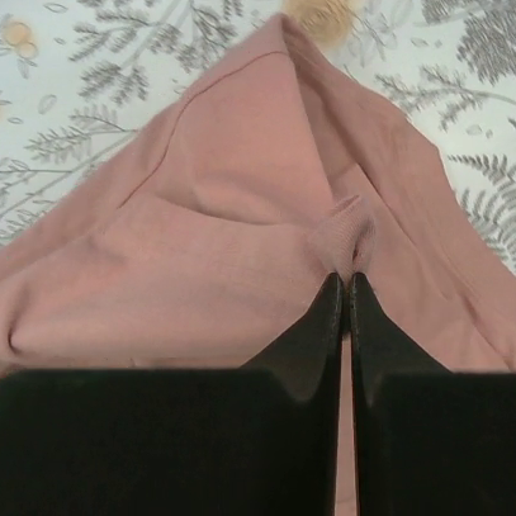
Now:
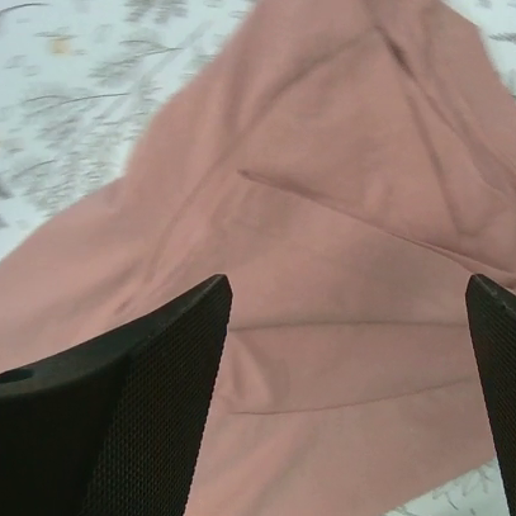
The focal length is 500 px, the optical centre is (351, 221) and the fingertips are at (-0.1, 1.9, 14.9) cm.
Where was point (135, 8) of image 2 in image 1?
[90, 83]
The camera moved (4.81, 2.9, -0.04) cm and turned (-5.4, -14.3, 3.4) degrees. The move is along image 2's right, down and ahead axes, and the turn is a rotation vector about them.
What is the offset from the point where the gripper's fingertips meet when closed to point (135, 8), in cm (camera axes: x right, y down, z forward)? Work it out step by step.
Same point in image 1: (90, 83)
Lens distortion: small
Corrected for the turn = (90, 83) rotated by (5.4, 14.3, -3.4) degrees = (220, 58)
Disparity in x = 220 - 135 = 85 px
Pixels from centre = 220 - 351 = -131 px
Depth = (focal length * move right - pixels from centre * move ahead) / disparity = (500 * 4.81 - (-131) * (-0.04)) / 85 = (2405 - 5.24) / 85 = 2399.76 / 85 = 28.2 cm
Right of the camera ~ -12.3 cm
Down from the camera ~ -12.1 cm
Offset = (right, down, depth) - fingertips = (-12.3, -12.1, 28.2) - (-0.1, 1.9, 14.9) = (-12.2, -14.0, 13.3) cm
Between the fingers? no
